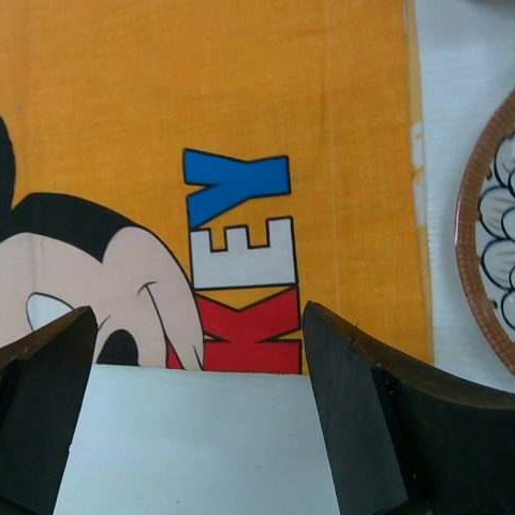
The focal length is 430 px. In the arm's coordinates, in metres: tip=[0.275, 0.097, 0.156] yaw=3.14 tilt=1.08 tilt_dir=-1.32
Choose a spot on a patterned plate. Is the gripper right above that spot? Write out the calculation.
Patterned plate: pixel (512, 225)
Where the gripper would land: (292, 318)
Offset right in the picture ≈ 0.116 m
Offset up in the picture ≈ 0.042 m
Picture right, in the arm's axes = (cos(yaw), sin(yaw)) = (cos(3.14), sin(3.14)) = (-1.000, 0.002)
Picture up, in the arm's axes = (-sin(yaw), cos(yaw)) = (-0.002, -1.000)
Move = offset right × picture right + offset up × picture up = 0.116 × (-1.000, 0.002) + 0.042 × (-0.002, -1.000) = (-0.116, -0.042) m
New position = tip + move = (0.275, 0.097) + (-0.116, -0.042) = (0.159, 0.055) m
Length of the move = √((-0.116)² + (-0.042)²) = 0.123 m
Lined up (within 0.02 m)? 0.123 ≥ 0.02, so no
